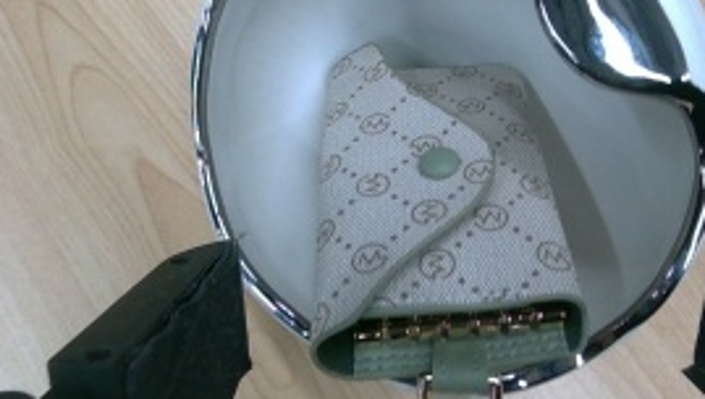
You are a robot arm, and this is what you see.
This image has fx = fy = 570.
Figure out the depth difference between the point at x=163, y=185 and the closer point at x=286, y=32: 52 mm
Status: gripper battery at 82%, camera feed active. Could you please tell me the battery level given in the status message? The gripper battery is at 82%.
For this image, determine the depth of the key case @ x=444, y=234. 132 mm
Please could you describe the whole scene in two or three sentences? A light-coloured key case with a repeating circular emblem, green edging and a green snap button lies in a pale bowl with a shiny rim. The bowl sits on a light wood-grain surface, and a smooth, shiny metallic object is visible at the upper right. Black gripper parts show at the left and right edges of the view.
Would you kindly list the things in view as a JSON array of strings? ["patterned key case", "bowl with a shiny rim", "shiny metallic object at the upper right", "black gripper fingers", "wood-grain surface"]
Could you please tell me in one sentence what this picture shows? A patterned key case with green trim rests in a shiny-rimmed, pale bowl on a light wood-grain surface.
